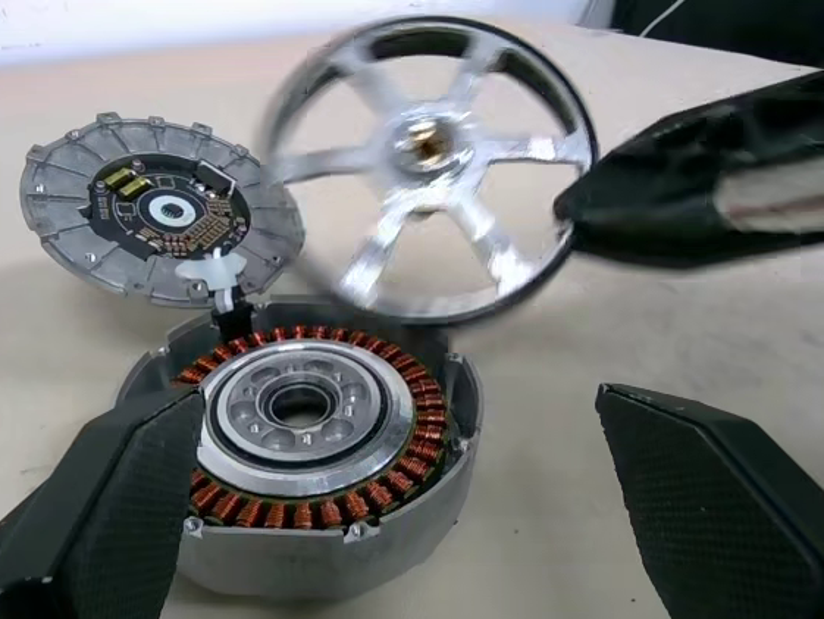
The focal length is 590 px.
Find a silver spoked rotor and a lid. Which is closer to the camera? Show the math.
Silver spoked rotor: at (428, 155), depth: about 15.5 cm
Lid: at (156, 209), depth: about 19.0 cm
Comparison: 15.5 < 19.0
Answer: silver spoked rotor
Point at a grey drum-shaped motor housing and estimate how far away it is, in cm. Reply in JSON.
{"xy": [290, 565], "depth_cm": 11.4}
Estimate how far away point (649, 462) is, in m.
0.087
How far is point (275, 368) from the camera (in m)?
0.155
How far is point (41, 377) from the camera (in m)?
0.190
